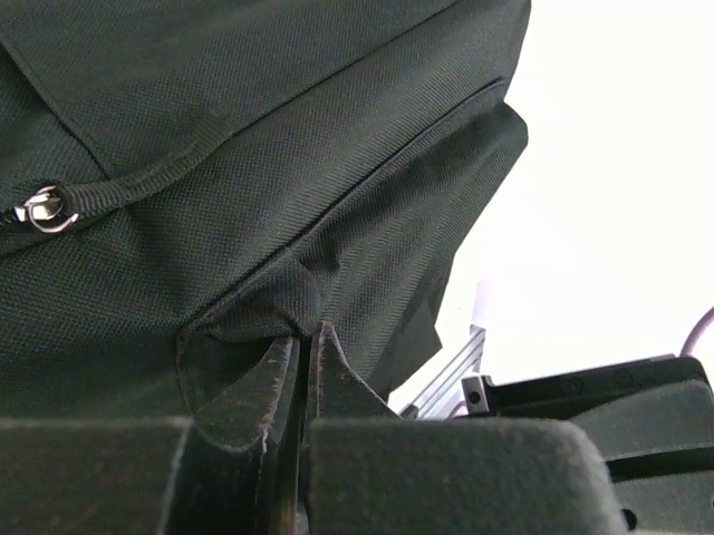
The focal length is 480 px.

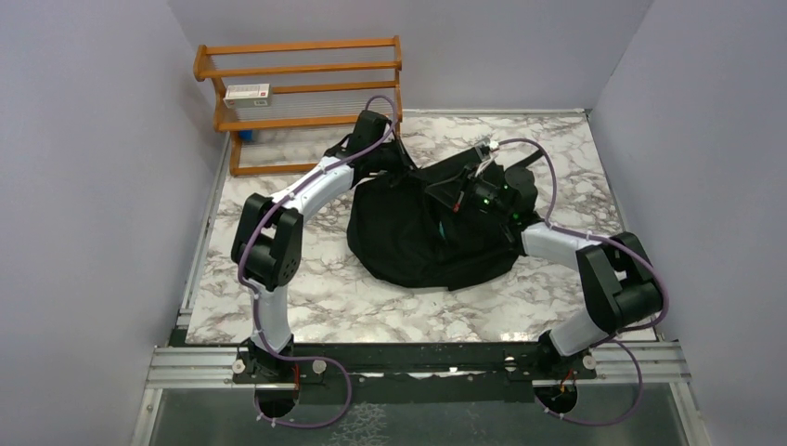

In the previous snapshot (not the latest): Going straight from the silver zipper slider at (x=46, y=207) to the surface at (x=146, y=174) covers 0.026 m.
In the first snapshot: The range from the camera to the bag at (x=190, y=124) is 0.141 m.
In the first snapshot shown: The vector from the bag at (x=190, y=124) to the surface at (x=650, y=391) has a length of 0.184 m.
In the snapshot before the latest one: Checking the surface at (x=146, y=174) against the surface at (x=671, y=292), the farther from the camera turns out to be the surface at (x=671, y=292).
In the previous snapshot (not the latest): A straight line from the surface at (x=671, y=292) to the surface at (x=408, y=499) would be 0.709 m long.
